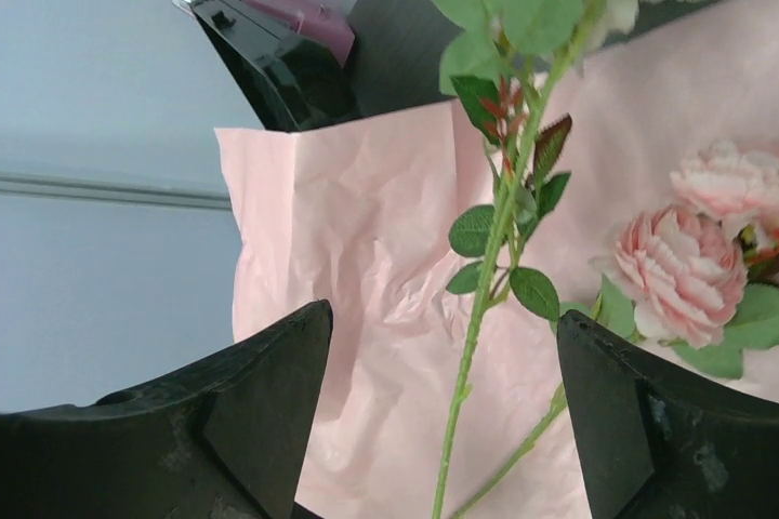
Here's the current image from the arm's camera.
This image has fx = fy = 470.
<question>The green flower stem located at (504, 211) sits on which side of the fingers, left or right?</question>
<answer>right</answer>
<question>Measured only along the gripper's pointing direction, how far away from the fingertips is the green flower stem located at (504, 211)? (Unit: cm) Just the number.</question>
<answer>7.1</answer>
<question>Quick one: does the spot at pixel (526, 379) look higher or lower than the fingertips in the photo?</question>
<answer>lower</answer>
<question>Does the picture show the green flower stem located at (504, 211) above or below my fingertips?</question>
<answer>above</answer>
